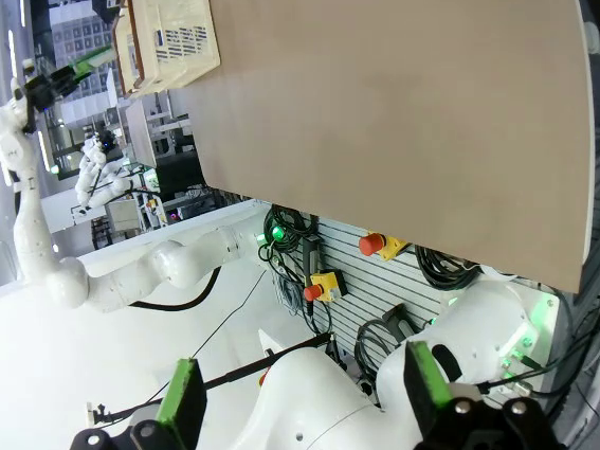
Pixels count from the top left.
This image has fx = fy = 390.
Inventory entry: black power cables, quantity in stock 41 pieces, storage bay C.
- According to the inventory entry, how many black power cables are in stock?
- The entry lists 41 pieces in stock.
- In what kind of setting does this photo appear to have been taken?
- It appears to be an indoor robotics workspace or laboratory.
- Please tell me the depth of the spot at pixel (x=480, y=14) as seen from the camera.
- 0.357 metres
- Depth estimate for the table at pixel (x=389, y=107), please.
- 0.521 metres
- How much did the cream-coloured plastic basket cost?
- The price of the basket cannot be determined from the photo.
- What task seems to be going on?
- Apparently handling a basket with robot arms
